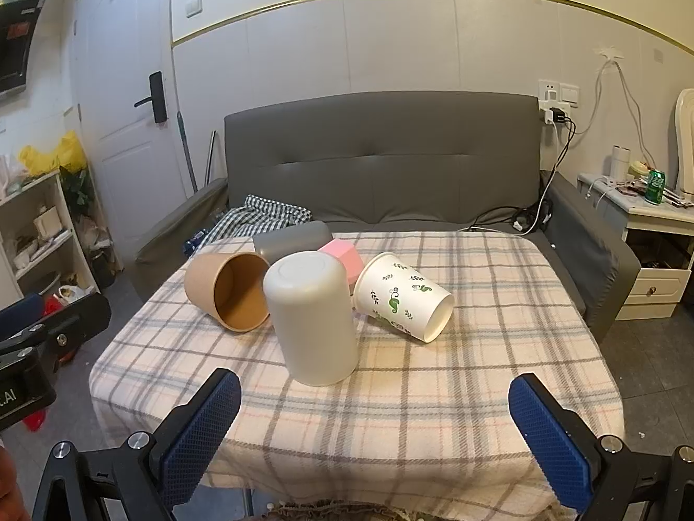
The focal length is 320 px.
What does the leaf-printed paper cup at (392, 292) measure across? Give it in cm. 5.6 centimetres wide.
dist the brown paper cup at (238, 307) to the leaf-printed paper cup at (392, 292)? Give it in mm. Best guess: 203 millimetres.
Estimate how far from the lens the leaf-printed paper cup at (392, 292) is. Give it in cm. The camera is 29.9 centimetres from the leaf-printed paper cup at (392, 292).
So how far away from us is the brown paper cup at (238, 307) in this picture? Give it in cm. Estimated at 37.7 centimetres.
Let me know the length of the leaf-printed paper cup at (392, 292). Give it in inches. Roughly 3.9 inches at its longest.
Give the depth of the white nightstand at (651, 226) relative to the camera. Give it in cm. Its depth is about 74.7 centimetres.
